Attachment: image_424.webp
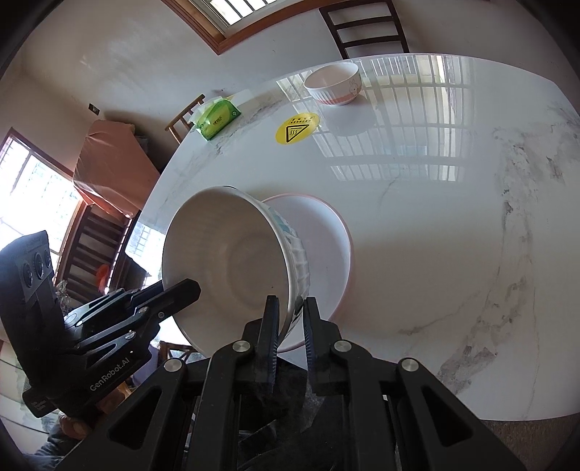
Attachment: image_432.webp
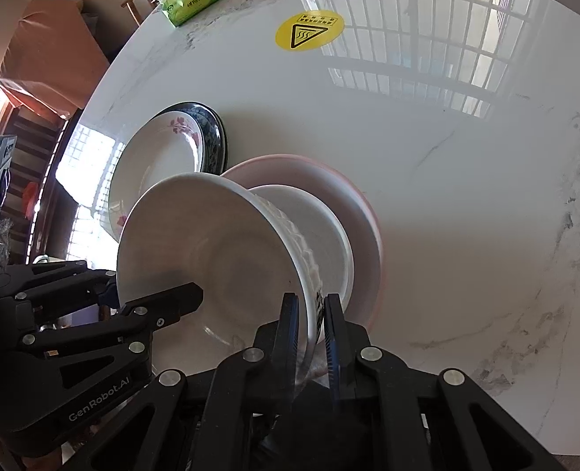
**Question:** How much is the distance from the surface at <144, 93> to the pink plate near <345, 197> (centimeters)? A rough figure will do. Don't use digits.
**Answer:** forty-five centimetres

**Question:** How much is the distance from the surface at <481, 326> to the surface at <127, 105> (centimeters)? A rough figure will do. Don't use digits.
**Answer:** sixty-two centimetres

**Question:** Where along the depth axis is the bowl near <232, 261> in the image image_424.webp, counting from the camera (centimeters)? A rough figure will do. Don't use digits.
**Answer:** eighteen centimetres

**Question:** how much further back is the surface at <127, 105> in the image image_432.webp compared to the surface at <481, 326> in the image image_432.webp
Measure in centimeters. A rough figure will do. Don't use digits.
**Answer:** twenty-three centimetres

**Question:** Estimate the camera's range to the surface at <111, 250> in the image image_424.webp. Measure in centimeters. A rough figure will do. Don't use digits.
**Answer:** two hundred seventeen centimetres

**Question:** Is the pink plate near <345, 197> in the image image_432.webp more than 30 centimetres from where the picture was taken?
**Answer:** nope

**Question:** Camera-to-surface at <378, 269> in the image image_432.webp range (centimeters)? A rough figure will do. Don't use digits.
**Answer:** fifteen centimetres

